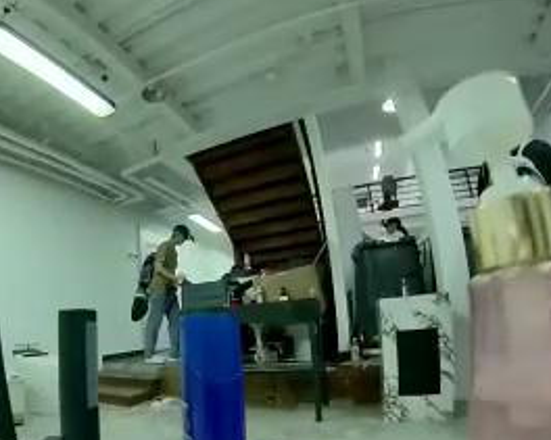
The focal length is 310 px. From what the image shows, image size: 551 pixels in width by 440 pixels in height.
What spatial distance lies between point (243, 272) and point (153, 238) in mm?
1686

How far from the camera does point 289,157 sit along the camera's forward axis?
3.727m

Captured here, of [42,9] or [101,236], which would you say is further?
[101,236]

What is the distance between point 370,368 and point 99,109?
9.407ft

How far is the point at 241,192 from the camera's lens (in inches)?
158.55

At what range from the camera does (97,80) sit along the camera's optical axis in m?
2.350

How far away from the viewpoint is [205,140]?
3261 mm

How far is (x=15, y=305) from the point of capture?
6.952 feet

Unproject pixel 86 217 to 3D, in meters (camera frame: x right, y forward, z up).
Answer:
(-2.178, 3.307, 0.106)

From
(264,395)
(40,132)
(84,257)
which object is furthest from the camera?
(84,257)

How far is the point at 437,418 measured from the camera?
173.7cm

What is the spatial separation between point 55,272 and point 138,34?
236.5cm

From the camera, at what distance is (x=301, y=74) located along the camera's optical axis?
2956mm

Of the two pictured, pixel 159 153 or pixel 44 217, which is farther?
pixel 159 153

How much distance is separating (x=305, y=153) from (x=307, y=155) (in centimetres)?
3.6

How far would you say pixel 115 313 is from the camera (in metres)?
3.384

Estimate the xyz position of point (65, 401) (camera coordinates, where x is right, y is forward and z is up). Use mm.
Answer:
(-129, 149, -115)

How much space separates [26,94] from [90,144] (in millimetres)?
1014

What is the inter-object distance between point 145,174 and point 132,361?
230.1 cm

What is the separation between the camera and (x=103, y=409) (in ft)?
6.499

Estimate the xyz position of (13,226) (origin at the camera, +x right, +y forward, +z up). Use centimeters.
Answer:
(-240.3, 232.0, 5.9)

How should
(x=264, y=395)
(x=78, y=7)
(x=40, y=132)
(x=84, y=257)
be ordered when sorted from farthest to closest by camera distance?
(x=84, y=257) → (x=40, y=132) → (x=264, y=395) → (x=78, y=7)

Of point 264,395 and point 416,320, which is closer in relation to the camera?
point 416,320
